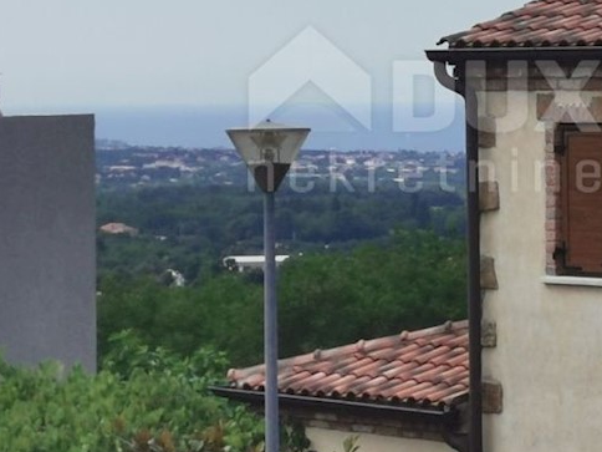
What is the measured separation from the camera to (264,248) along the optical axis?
16.5 meters

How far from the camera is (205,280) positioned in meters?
51.7

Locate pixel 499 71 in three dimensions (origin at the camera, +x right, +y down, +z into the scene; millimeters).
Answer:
(1737, -1350, 20395)

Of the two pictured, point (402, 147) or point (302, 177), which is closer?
point (302, 177)

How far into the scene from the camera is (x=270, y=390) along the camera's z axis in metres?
16.7

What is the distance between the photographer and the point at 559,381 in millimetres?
20081

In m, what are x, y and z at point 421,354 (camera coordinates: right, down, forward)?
(1.15, 1.23, 22.42)

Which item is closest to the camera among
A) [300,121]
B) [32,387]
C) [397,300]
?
[300,121]

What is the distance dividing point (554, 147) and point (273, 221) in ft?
15.3

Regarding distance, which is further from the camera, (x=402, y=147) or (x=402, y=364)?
(x=402, y=147)

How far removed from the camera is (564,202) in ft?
65.6

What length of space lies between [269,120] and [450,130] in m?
6.56

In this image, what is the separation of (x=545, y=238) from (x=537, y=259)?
0.72 feet

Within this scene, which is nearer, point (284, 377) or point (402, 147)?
point (284, 377)

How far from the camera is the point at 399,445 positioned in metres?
21.5

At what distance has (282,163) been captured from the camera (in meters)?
16.2

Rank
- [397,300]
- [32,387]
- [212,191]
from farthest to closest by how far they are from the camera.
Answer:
[212,191] > [397,300] > [32,387]

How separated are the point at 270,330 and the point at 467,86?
4755mm

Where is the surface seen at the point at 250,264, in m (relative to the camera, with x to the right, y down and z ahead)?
(-0.41, 0.31, 19.15)

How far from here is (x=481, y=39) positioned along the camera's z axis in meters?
20.4

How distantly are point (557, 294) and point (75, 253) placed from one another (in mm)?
18854

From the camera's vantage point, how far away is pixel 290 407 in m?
22.3

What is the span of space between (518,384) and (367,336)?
29075 mm
